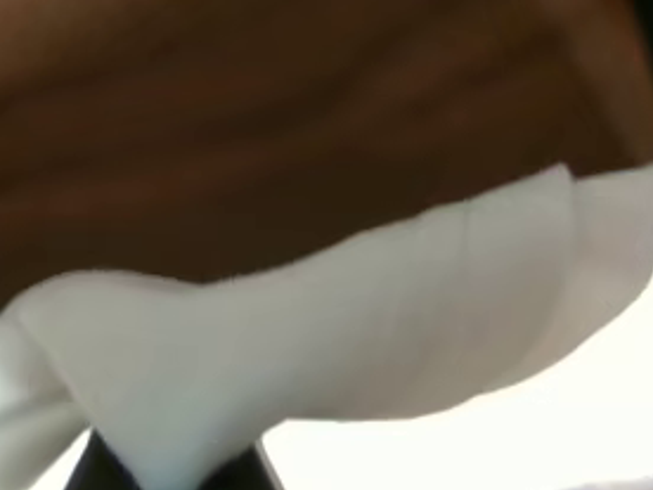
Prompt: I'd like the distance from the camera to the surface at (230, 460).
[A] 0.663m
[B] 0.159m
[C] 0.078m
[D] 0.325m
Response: C

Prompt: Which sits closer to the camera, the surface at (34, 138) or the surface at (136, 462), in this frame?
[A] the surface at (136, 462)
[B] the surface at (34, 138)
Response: A

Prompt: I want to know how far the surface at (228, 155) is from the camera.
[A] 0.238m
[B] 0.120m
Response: A

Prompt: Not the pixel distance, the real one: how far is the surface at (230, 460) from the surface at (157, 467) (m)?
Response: 0.008m

